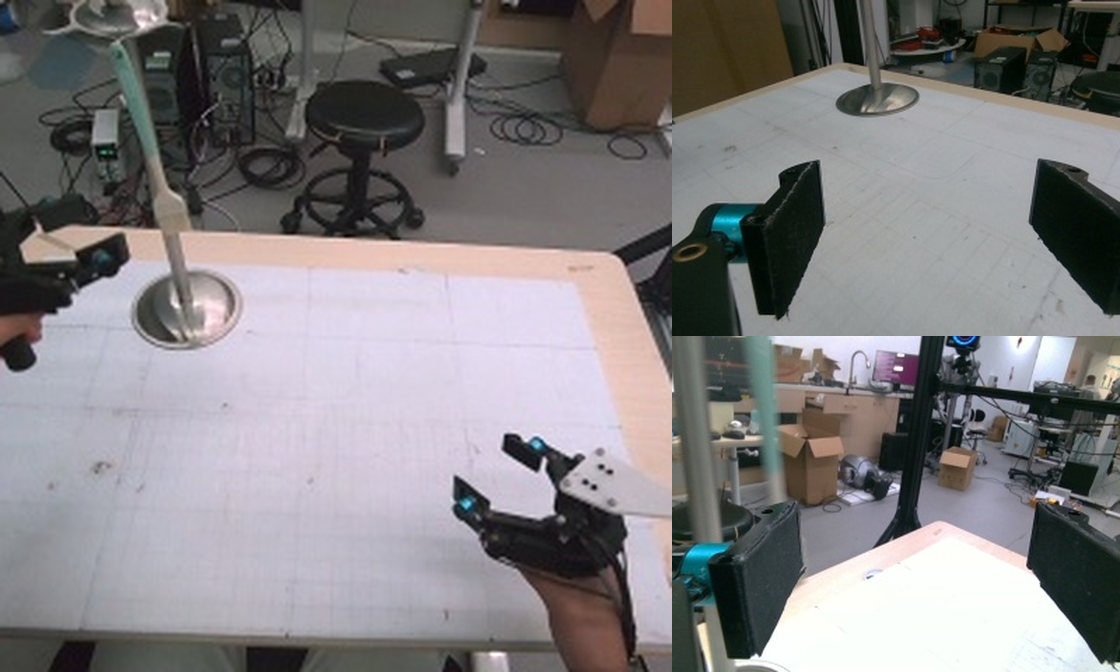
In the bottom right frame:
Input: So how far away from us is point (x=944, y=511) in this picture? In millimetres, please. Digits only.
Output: 2527
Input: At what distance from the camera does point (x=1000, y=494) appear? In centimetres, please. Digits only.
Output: 311.9
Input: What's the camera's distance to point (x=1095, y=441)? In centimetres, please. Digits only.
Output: 322.0
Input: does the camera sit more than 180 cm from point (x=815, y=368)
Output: yep
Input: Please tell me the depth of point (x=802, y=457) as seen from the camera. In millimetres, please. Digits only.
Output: 2176
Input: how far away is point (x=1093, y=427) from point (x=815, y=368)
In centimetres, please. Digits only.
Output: 294.8
